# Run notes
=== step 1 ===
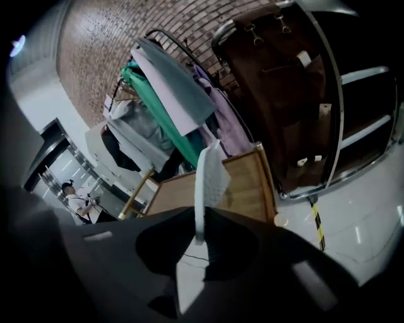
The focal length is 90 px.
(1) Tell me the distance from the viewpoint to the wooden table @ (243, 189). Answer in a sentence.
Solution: I'd estimate 27.2cm.
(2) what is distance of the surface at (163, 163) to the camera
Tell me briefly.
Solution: Roughly 81.8cm from the viewpoint.
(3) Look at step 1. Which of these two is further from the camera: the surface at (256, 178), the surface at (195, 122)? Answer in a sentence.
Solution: The surface at (195, 122) is farther.
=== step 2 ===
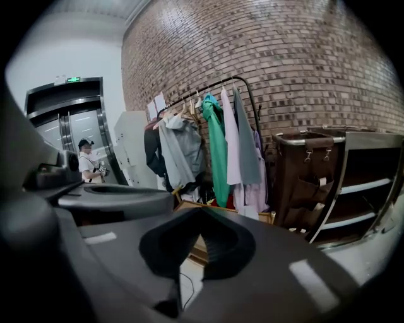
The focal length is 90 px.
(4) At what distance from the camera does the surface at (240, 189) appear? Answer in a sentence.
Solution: The surface at (240, 189) sits about 66.4cm away.
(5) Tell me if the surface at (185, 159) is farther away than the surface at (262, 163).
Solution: Yes.
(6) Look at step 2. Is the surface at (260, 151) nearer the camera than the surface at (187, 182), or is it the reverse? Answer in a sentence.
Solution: I'd say the surface at (260, 151).
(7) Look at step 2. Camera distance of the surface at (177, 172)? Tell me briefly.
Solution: Approximately 82.8cm.
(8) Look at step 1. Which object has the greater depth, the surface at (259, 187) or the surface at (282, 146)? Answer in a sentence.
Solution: The surface at (282, 146) is further away.
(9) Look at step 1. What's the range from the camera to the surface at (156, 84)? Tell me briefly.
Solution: Approximately 30.8cm.
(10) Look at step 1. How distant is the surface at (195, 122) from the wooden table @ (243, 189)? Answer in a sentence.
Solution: I get 30.9cm.
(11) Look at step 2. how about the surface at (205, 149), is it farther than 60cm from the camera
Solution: Yes.
